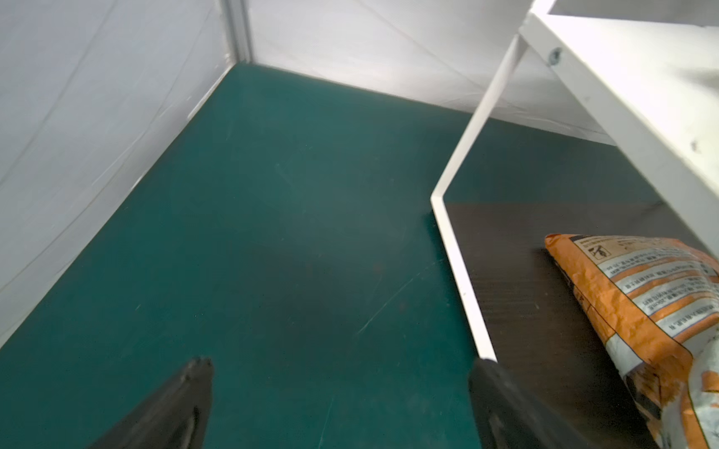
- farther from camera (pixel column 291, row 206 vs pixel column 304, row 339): Pixel column 291, row 206
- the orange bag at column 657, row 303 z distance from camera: 0.202 m
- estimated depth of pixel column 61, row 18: 0.208 m
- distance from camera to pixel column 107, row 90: 0.255 m
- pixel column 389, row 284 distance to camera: 0.249 m
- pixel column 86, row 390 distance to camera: 0.179 m
